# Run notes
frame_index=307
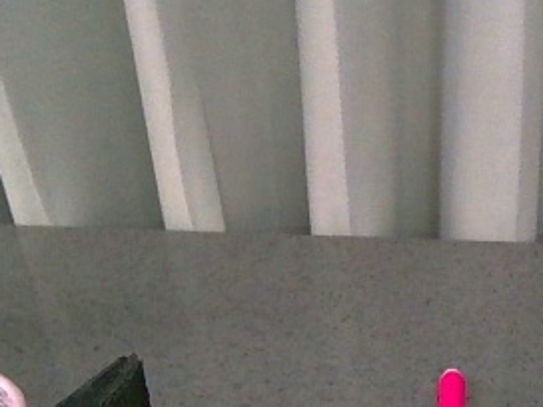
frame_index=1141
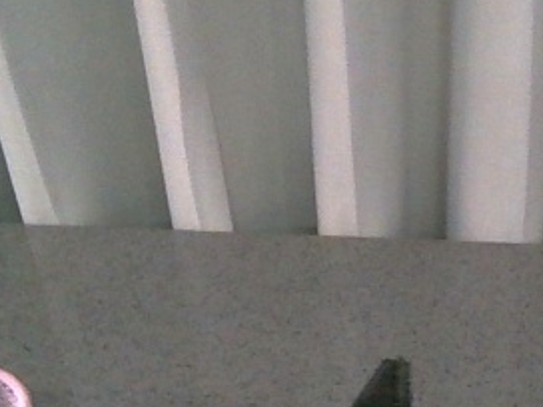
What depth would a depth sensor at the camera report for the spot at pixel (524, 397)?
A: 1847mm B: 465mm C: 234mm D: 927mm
B

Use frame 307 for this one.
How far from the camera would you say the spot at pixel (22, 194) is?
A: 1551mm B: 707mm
B

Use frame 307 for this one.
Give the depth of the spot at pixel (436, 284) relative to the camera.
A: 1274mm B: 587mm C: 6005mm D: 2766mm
B

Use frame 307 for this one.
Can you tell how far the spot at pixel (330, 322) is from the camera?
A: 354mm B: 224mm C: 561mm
C

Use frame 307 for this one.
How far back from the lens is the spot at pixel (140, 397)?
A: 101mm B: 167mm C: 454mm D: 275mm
A

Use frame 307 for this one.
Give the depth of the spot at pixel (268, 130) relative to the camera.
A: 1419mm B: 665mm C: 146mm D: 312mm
B

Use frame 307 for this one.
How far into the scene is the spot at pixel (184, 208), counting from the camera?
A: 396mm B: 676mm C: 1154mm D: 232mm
B

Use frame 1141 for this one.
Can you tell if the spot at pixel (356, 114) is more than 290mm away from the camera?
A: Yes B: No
A

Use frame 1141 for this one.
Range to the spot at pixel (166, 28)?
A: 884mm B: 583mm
B

